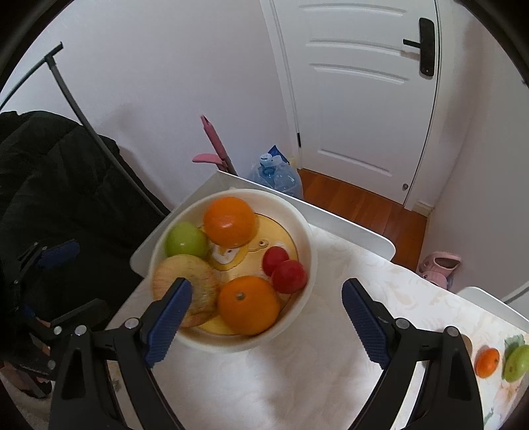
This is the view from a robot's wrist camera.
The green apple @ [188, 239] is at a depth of 215mm.
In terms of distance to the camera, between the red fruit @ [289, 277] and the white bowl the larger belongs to the white bowl.
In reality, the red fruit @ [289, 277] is 33mm wide.
